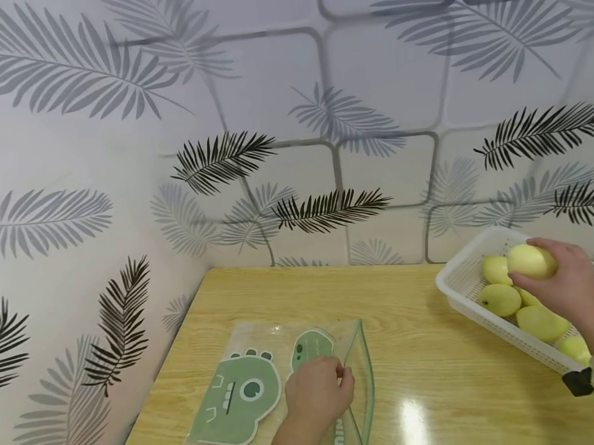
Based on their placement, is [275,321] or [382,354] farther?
[275,321]

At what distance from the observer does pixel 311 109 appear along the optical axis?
0.552m

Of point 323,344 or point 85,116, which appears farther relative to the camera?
point 323,344

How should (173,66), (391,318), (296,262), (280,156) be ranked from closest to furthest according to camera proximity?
(173,66), (280,156), (391,318), (296,262)

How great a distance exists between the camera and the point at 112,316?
0.600m

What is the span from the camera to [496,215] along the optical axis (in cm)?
68.1

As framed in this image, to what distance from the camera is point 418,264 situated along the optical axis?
79.5 centimetres

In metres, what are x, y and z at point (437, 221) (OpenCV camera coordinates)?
(0.332, -0.003, 0.722)

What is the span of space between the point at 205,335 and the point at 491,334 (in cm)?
61.7

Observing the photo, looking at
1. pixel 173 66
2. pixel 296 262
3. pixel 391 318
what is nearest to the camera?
pixel 173 66

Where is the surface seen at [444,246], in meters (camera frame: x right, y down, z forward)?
(0.369, 0.065, 0.761)

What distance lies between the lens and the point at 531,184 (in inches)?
23.65

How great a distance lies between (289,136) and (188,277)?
1.568ft

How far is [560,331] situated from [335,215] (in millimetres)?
505

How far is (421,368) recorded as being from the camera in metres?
0.597

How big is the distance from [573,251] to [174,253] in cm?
76.7

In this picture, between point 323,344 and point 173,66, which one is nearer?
point 173,66

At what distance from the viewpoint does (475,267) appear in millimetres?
698

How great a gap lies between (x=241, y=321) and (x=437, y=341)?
435 mm

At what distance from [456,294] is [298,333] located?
1.109 ft

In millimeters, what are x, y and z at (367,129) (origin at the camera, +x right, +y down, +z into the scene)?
(130, -188, 573)

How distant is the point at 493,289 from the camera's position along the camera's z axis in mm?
617

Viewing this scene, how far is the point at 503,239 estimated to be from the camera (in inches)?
27.61
